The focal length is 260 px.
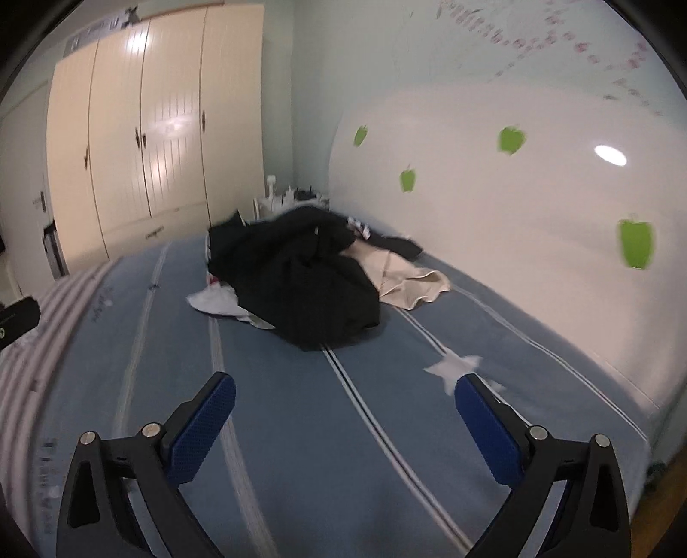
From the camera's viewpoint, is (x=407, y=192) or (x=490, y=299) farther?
(x=407, y=192)

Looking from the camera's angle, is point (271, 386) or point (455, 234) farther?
point (455, 234)

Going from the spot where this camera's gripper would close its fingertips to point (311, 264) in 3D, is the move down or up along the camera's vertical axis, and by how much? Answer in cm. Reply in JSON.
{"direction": "up", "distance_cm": 8.5}

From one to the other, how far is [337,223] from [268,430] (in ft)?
1.295

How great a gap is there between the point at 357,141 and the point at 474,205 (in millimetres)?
611

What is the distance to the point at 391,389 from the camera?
34.2 centimetres

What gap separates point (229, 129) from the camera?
1.247 m

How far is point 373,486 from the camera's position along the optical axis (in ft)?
0.741

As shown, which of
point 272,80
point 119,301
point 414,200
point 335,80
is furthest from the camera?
point 272,80

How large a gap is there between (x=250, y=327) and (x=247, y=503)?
12.04 inches

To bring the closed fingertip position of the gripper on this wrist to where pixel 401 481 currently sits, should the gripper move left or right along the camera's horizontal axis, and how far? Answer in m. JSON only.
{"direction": "right", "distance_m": 0.059}

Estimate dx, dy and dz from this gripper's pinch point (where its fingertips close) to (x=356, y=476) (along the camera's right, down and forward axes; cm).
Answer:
(1.1, 16.0, 10.8)

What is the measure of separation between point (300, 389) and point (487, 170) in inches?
23.52

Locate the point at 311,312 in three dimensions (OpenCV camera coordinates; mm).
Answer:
(-50, 27, 392)

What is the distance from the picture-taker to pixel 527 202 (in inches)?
17.20

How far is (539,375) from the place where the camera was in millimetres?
333

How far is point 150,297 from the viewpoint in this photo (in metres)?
0.538

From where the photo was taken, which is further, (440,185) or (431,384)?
(440,185)

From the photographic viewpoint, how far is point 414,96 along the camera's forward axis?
65.0cm

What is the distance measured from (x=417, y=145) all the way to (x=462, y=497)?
82.0cm

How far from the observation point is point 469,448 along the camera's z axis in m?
0.254

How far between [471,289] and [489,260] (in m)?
0.085

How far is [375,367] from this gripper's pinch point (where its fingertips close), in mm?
263

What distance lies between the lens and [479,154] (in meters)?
0.515

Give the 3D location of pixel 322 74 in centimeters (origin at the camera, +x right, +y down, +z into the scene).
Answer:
(-13.7, -134.7, 121.2)

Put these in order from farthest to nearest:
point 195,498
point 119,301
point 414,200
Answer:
1. point 414,200
2. point 119,301
3. point 195,498

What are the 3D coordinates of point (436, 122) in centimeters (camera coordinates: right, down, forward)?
(25.7, -48.5, 60.5)
